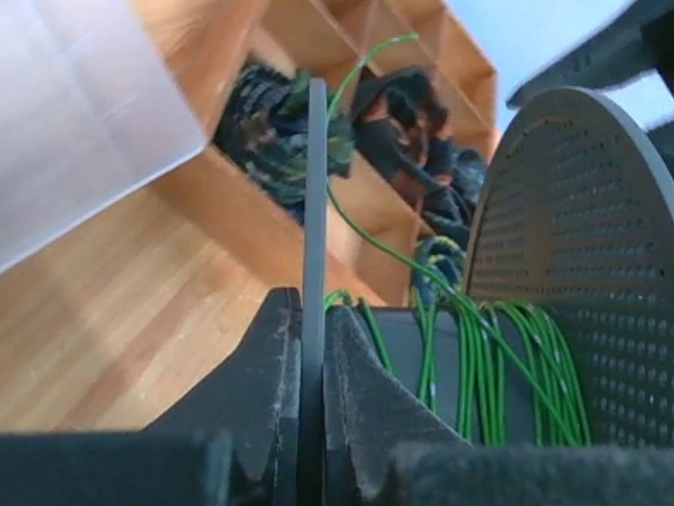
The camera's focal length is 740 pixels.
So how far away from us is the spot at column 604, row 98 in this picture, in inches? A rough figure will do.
It's roughly 6 in from the lens.
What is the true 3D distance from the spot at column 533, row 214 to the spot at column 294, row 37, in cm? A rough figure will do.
That's roughly 35 cm.
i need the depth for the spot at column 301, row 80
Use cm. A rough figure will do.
40 cm.
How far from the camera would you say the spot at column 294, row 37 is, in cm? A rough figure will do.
Approximately 51 cm.
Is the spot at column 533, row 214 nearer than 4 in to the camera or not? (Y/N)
N
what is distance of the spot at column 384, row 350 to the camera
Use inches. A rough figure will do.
The depth is 7 in.
